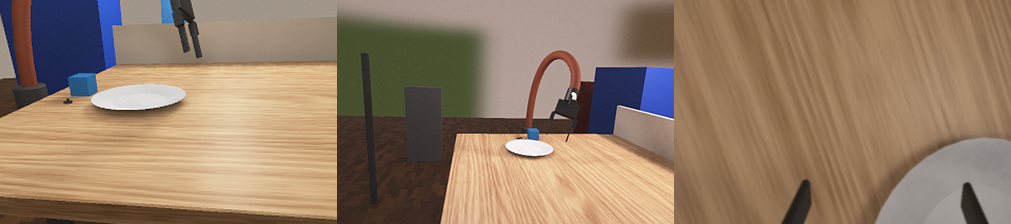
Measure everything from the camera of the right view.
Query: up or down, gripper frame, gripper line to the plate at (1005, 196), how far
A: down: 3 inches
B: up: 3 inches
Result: A
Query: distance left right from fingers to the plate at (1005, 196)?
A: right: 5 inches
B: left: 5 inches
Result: A
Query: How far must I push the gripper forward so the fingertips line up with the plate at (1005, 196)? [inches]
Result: 4 inches
